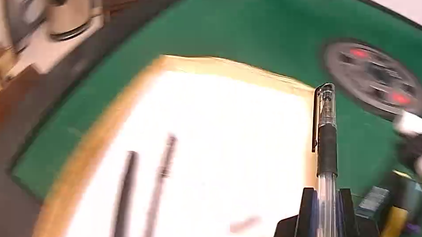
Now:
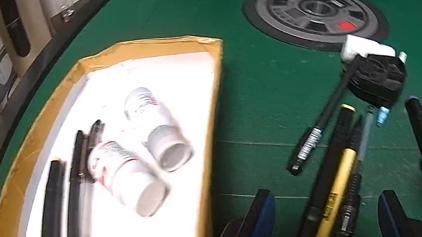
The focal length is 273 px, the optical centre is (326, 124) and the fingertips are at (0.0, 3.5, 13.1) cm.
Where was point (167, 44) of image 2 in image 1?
[265, 77]
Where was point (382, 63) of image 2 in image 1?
out of view
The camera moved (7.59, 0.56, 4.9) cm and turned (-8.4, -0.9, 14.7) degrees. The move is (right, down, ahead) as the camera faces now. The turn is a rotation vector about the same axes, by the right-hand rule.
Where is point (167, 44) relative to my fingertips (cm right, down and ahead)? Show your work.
Same point in image 1: (265, 77)
Lens distortion: too large to triangulate
Depth by eye: about 22.1 cm
Right of the camera: about -15.3 cm
Down from the camera: about -7.7 cm
Offset = (right, down, depth) - fingertips = (-15.3, -7.7, 22.1) - (0.0, 3.5, 13.1) = (-15.3, -11.2, 9.0) cm
If I closed now, would that point be between the fingertips? no
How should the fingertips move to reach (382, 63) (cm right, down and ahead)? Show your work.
Same point in image 1: out of view, so can't triangulate
Depth by eye: about 28.0 cm
Right of the camera: about 5.9 cm
Down from the camera: about -6.5 cm
Offset = (right, down, depth) - fingertips = (5.9, -6.5, 28.0) - (0.0, 3.5, 13.1) = (5.9, -10.0, 14.9) cm
If I closed now, would that point be between the fingertips? no
